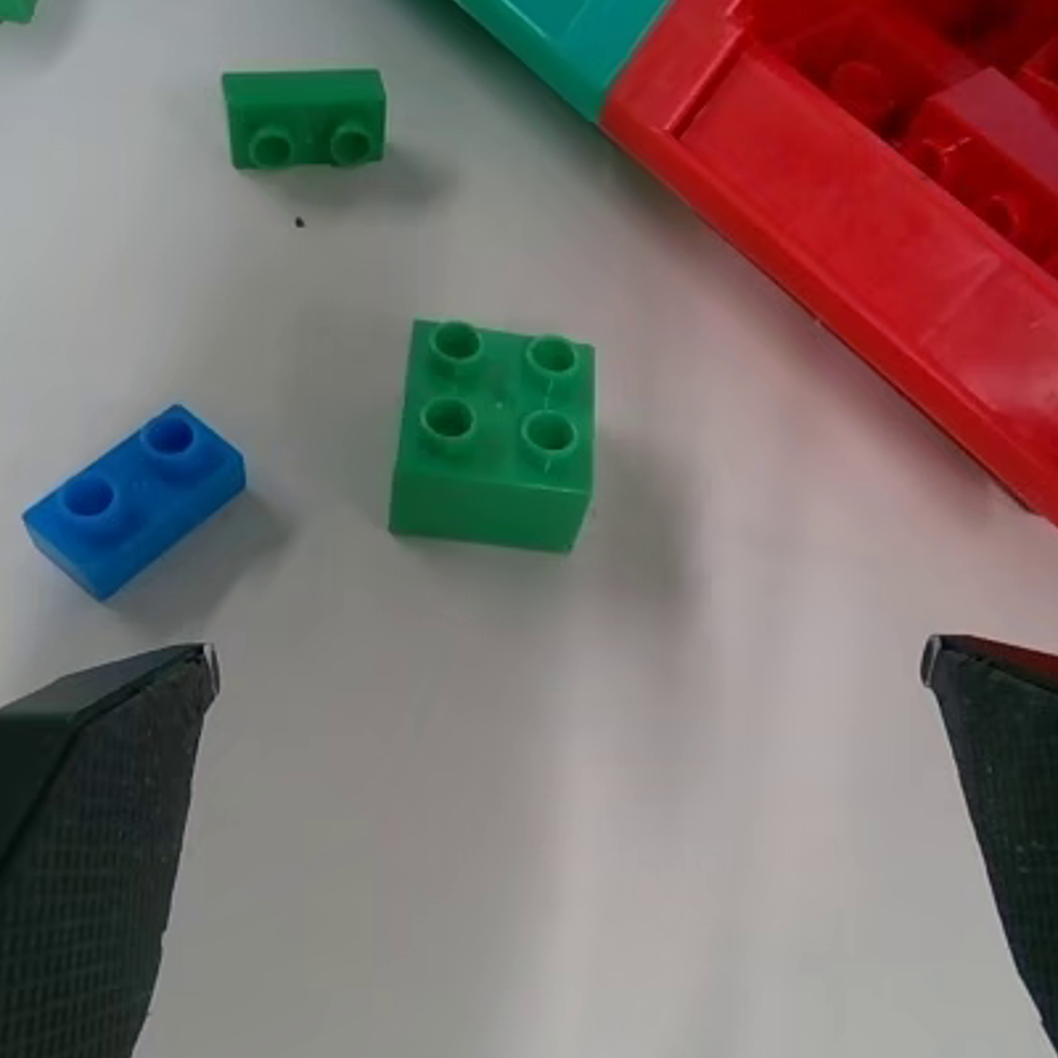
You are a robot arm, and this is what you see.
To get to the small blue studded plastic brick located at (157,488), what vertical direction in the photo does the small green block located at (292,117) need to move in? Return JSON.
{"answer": "down"}
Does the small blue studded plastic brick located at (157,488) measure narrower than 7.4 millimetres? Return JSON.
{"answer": false}
